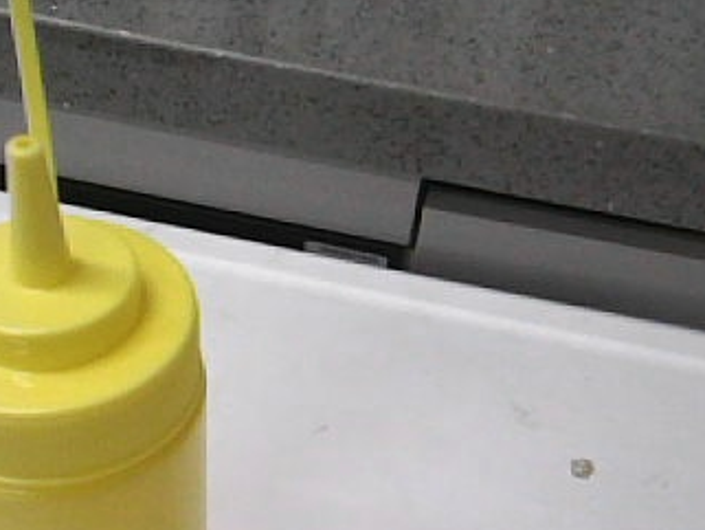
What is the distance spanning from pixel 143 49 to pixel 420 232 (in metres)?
0.143

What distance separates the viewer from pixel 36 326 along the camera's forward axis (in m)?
0.195

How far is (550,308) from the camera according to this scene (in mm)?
475

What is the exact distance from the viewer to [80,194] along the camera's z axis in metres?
0.507

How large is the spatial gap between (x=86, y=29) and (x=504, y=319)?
0.688 ft

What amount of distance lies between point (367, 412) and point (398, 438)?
1.7cm

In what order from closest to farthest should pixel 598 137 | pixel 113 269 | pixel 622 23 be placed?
pixel 113 269, pixel 598 137, pixel 622 23

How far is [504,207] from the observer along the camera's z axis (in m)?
0.472

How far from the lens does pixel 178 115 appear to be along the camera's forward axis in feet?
1.482

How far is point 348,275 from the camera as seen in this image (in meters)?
0.480

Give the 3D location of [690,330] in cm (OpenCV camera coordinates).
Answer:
(14.6, 2.9, 47.6)

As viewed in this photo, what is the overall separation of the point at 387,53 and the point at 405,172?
0.047 m

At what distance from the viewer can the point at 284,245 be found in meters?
0.503

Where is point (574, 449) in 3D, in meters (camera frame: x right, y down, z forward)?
(0.085, 0.071, 0.414)

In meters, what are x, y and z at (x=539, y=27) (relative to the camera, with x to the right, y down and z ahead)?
(0.078, -0.099, 0.469)

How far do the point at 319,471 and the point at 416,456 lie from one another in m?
0.038

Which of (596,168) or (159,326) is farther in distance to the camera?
(596,168)

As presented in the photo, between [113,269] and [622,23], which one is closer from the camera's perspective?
[113,269]

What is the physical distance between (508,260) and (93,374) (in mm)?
307

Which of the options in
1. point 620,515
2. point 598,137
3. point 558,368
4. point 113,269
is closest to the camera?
point 113,269

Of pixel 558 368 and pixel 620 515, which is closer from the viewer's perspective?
pixel 620 515

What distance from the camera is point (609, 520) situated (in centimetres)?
39.1

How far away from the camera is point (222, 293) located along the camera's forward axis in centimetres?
46.4
